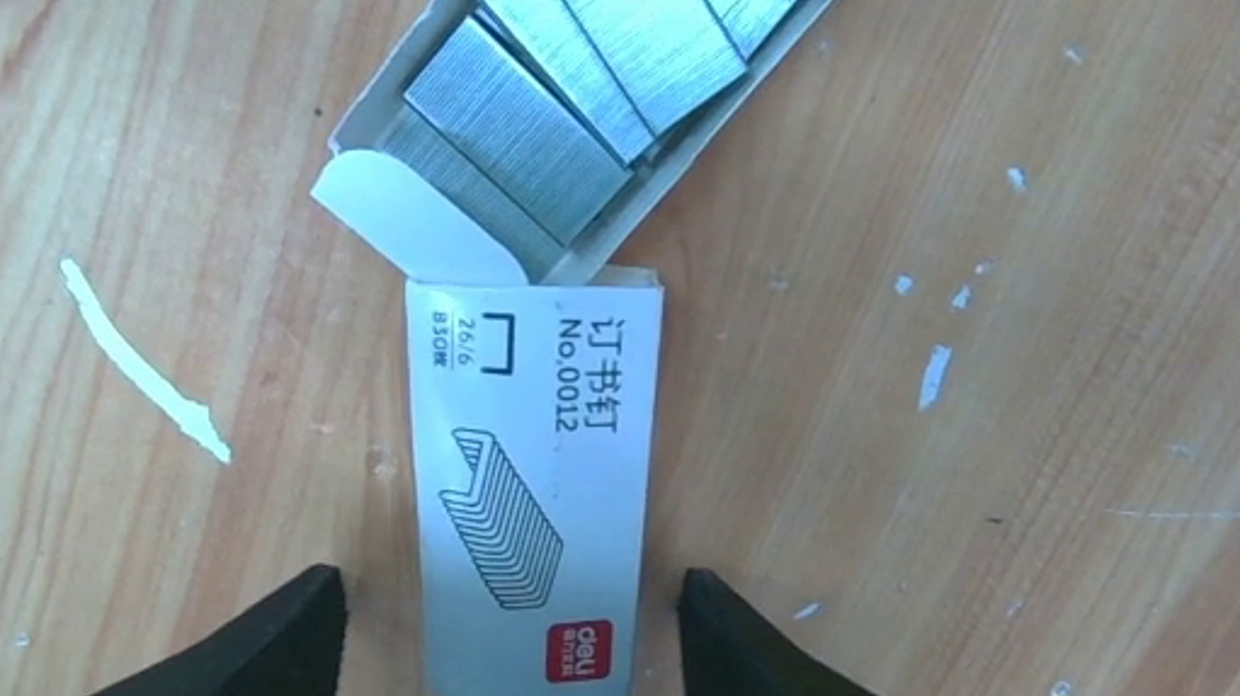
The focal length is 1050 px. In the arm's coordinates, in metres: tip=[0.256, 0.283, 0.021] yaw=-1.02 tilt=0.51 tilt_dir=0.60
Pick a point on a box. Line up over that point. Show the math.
Box: pixel (527, 653)
Spot straight below the gripper: (509, 592)
Error right in the image ≈ 0.003 m
Error up in the image ≈ 0.002 m
Image right, in the arm's axes = (cos(yaw), sin(yaw)) = (cos(-1.02), sin(-1.02)) = (0.523, -0.852)
Image up, in the arm's axes = (-sin(yaw), cos(yaw)) = (0.852, 0.523)
Move = error right * image right + error up * image up = 0.003 * (0.523, -0.852) + 0.002 * (0.852, 0.523) = (0.003, -0.002) m
Target = tip + move = (0.256, 0.283) + (0.003, -0.002) = (0.259, 0.281) m
Length of the move = sqrt(0.003^2 + (-0.002)^2) = 0.004 m
Already lined up (within 0.02 m)? 0.004 < 0.02, so yes
